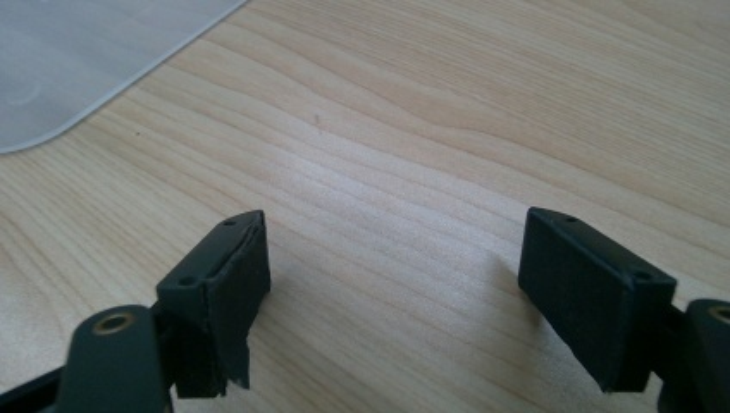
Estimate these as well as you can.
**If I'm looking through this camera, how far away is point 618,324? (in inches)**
2.5 in

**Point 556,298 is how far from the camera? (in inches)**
3.1 in

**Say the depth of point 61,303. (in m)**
0.105 m

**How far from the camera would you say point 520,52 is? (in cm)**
15.6 cm

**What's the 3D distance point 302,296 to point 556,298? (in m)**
0.065 m

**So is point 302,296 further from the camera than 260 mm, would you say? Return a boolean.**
false

